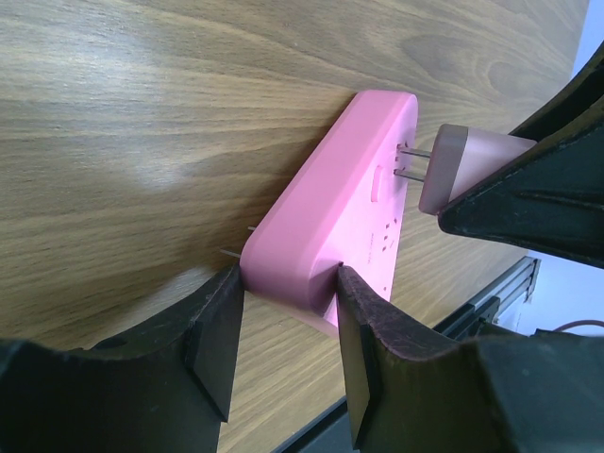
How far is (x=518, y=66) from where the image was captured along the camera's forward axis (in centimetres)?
39.3

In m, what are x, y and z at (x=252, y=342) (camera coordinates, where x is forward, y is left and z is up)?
(0.194, 0.027, -0.058)

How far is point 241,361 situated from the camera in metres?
0.192

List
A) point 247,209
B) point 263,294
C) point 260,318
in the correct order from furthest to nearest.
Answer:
point 260,318 → point 247,209 → point 263,294

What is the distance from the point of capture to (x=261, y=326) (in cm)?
19.7

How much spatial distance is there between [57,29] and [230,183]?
7.7 centimetres

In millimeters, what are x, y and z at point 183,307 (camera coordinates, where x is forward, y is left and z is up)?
(100, 33, -20)

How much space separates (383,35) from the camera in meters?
0.213

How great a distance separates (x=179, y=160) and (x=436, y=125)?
218 millimetres

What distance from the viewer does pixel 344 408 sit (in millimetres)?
285

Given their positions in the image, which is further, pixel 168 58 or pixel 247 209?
pixel 247 209

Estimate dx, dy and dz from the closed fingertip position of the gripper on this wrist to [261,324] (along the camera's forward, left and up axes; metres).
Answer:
(0.047, 0.017, -0.033)

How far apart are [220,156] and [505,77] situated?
34.9 cm

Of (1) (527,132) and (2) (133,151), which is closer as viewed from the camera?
(2) (133,151)

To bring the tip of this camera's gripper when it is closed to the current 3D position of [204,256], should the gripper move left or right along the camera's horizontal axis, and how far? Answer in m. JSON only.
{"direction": "left", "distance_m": 0.038}

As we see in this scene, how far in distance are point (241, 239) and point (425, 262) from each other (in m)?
0.215

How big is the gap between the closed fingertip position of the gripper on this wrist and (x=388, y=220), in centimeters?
7.0

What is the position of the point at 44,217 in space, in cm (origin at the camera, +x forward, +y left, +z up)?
(11.3, 8.0, 0.4)

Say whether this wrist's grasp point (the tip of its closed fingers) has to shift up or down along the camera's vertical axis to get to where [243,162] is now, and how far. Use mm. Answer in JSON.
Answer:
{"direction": "up", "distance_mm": 47}

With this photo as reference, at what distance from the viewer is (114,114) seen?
12.0cm

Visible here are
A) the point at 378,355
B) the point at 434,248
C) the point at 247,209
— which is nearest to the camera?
the point at 378,355

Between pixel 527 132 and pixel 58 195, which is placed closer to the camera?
pixel 58 195

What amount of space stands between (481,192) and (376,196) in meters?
0.045

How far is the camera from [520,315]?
73.9cm

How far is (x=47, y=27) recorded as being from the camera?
0.103 meters

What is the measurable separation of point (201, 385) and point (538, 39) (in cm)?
51.5

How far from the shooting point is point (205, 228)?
0.514 ft
